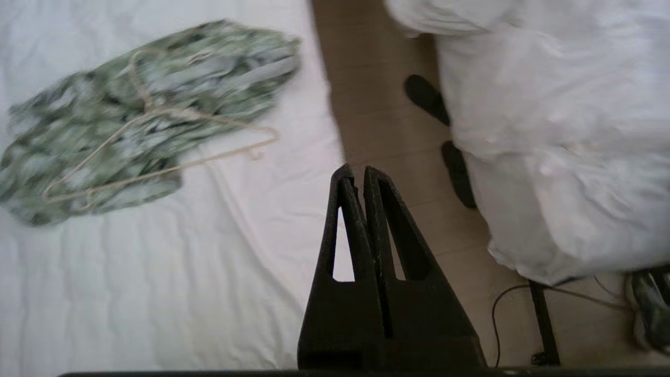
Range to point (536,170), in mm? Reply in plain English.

In camera coordinates, point (536,170) has a depth of 756 millimetres.

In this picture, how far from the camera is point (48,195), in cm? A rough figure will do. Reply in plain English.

Point (48,195) is at a depth of 55 centimetres.

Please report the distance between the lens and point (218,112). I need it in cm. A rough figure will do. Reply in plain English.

Along the camera's viewing axis, point (218,112) is 62 centimetres out.

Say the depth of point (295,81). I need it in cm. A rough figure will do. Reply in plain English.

Point (295,81) has a depth from the camera of 68 centimetres.

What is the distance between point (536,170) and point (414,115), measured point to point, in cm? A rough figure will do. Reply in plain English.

A string stretched from point (536,170) to point (414,115) would measure 64 centimetres.

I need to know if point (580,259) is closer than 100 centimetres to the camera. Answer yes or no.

Yes

